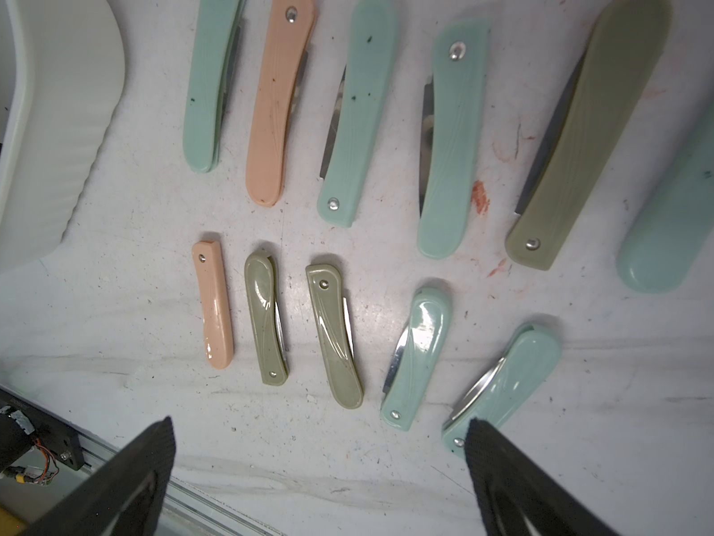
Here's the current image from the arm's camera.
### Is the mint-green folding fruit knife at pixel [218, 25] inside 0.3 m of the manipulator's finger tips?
Yes

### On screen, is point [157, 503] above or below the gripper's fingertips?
Below

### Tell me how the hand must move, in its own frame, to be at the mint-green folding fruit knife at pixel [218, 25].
0.053 m to the left, 0.123 m up, 0.128 m forward

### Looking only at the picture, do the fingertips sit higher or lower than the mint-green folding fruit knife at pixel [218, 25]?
Lower

